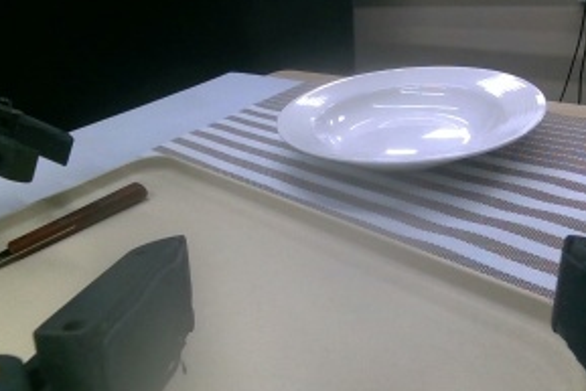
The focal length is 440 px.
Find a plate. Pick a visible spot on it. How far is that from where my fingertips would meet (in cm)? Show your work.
Where the fingertips would meet: pixel (366, 254), depth ≈ 11.2 cm
Plate: pixel (422, 116), depth ≈ 40.4 cm
Ahead = object depth - fingertip depth = 40.4 - 11.2 = 29.2 cm
Right of the fingertips ≈ 7.4 cm
Down from the fingertips ≈ -10.9 cm
Straight-line distance = sqrt(ahead^2 + right^2 + down^2) = sqrt(29.2^2 + 7.4^2 + (-10.9)^2) = 32.0 cm
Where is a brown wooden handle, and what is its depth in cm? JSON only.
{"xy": [128, 195], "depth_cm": 33.7}
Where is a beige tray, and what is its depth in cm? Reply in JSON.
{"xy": [378, 363], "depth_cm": 19.1}
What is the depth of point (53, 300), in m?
0.255
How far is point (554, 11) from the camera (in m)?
1.305
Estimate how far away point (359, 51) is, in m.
1.765
